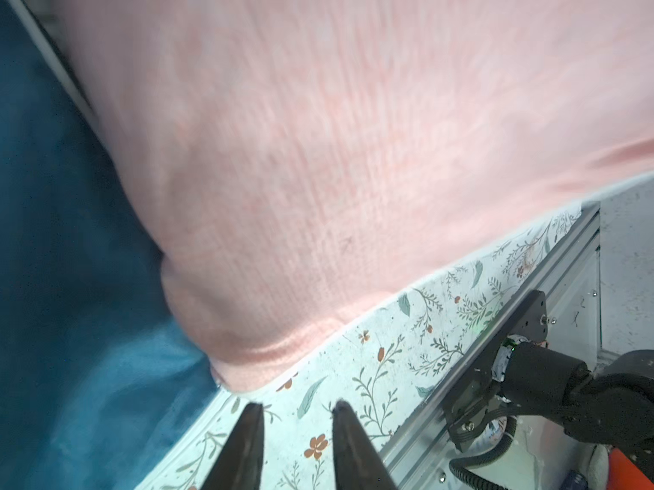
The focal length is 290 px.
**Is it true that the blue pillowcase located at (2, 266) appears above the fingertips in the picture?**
Yes.

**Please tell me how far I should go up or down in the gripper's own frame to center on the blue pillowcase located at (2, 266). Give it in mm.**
Go 40 millimetres up.

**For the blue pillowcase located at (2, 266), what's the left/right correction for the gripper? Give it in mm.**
Probably 106 millimetres left.

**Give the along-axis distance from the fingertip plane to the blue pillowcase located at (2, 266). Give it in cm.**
2.4 centimetres in the pointing direction.

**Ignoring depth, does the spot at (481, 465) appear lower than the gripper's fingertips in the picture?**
Yes.

